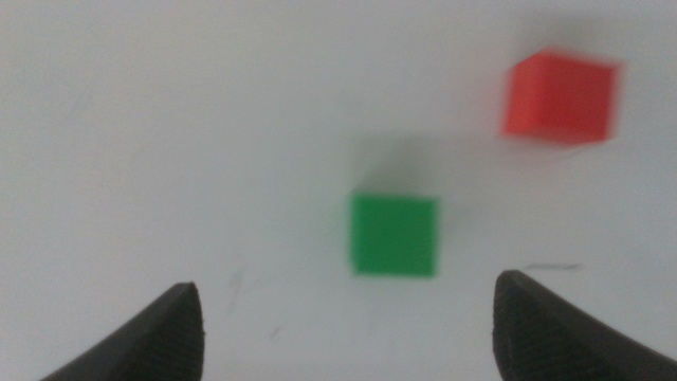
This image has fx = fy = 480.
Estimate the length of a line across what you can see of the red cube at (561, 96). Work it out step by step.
True size ≈ 6.7 cm
Opposite edges: (509, 89), (612, 104)
Size in pixels = sqrt((612 - 509)^2 + (104 - 89)^2) = 104 px
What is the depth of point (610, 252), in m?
0.342
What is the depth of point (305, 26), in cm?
32.6
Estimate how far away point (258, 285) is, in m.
0.323
